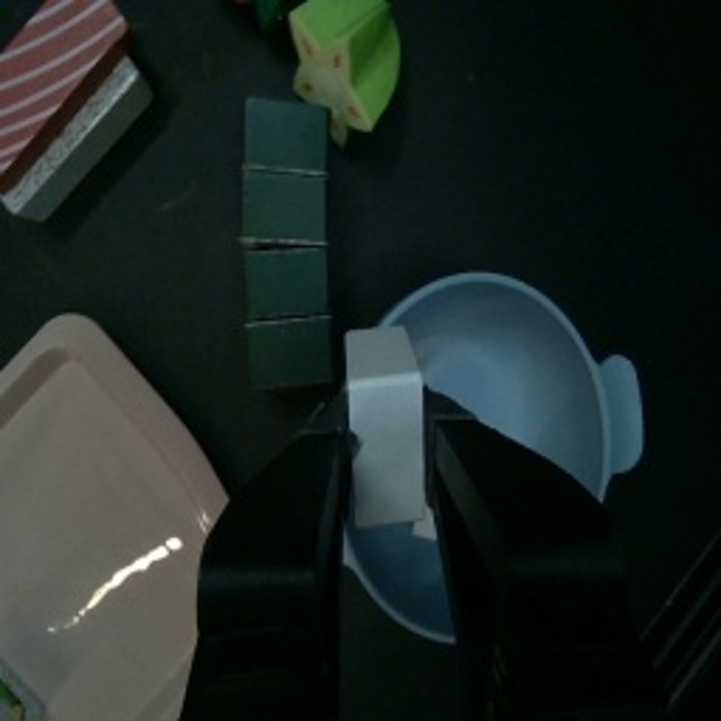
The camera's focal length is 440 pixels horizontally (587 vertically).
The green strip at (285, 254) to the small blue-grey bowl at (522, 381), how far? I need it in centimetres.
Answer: 14.4 cm
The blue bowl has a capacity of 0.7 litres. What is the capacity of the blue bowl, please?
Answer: 0.7 litres
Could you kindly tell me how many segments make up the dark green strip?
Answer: The dark green strip has four segments.
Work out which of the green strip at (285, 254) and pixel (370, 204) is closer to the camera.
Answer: the green strip at (285, 254)
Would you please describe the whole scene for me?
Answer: A dark gripper is holding a pale rectangular block over a blue bowl on a dark surface. Nearby are a row of dark green segments, a green piece with a star-shaped face, and a red-and-white striped block. A pale, shiny tray-like object sits at the left.
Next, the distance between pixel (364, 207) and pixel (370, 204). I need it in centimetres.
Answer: 0.4 cm
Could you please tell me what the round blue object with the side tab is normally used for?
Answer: It is a bowl, normally used for holding food or other small items.
